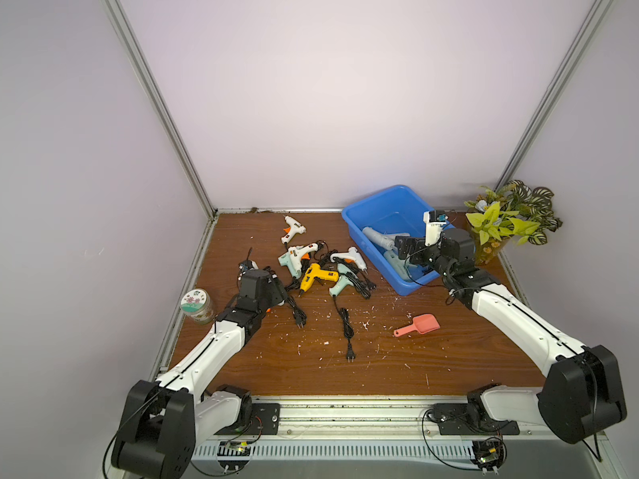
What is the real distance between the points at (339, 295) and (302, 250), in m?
0.216
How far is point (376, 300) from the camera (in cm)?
97.8
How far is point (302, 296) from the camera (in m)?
0.984
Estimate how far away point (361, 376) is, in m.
0.824
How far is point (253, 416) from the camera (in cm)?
75.3
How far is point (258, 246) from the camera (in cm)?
112.8
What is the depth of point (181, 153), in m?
1.025
